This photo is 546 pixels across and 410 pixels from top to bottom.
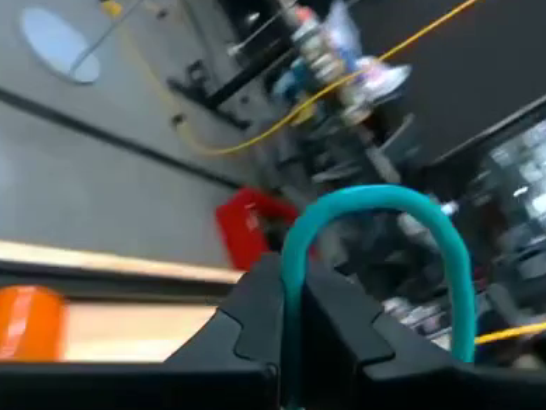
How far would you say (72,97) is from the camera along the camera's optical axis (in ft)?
5.87

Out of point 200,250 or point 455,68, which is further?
point 455,68

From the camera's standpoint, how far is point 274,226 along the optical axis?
95.09 inches

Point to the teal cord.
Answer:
[291,285]

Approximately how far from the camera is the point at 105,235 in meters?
1.53

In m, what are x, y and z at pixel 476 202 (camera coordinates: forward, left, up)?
(3.384, -1.445, 0.018)

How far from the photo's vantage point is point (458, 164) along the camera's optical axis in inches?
134.18

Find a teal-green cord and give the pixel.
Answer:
[382,202]

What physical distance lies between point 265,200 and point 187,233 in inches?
23.82

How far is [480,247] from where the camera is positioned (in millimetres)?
3329

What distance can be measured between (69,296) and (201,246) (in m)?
1.72

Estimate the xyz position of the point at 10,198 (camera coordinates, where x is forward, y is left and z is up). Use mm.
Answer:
(1274, 777, 18)

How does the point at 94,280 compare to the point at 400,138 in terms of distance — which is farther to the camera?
the point at 400,138

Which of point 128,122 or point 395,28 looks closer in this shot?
point 128,122

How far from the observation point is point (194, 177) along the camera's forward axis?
2.31m

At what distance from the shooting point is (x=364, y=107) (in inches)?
88.90

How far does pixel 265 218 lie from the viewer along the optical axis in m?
2.42

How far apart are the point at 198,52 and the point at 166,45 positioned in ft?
1.54

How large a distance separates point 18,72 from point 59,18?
1.900 feet
